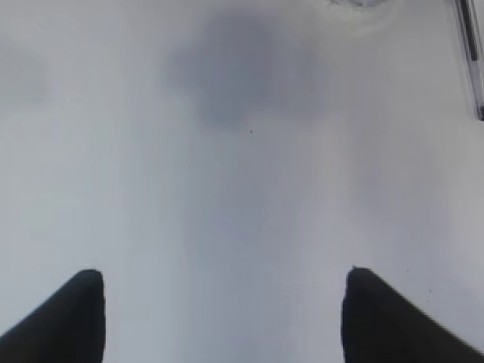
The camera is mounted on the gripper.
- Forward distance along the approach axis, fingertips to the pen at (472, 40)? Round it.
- 9 inches
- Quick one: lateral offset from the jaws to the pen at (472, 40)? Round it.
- right by 6 inches
